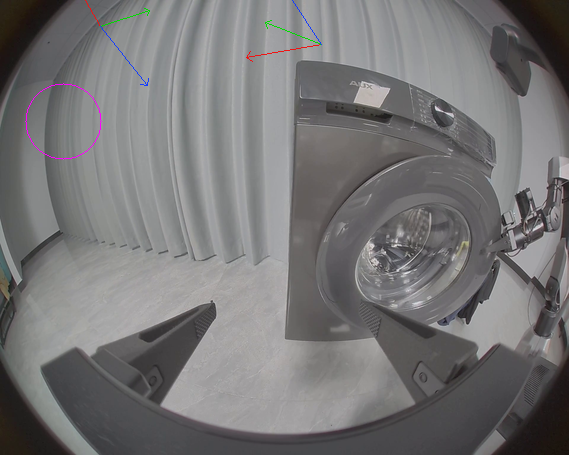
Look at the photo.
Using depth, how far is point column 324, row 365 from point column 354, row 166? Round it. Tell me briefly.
Estimated: 0.66 meters.
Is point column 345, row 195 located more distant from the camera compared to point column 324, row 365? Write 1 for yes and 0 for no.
0
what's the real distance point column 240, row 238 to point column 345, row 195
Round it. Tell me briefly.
0.81 meters or so.
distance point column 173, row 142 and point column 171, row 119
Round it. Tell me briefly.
Best guess: 0.13 meters.
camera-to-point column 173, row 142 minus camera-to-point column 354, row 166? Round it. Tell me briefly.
Depth difference is 0.38 meters.
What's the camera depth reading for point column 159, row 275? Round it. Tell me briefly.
I'd estimate 0.82 meters.
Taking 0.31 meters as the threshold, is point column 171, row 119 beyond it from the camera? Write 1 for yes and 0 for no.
1
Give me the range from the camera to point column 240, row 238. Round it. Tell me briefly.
Maybe 0.97 meters.
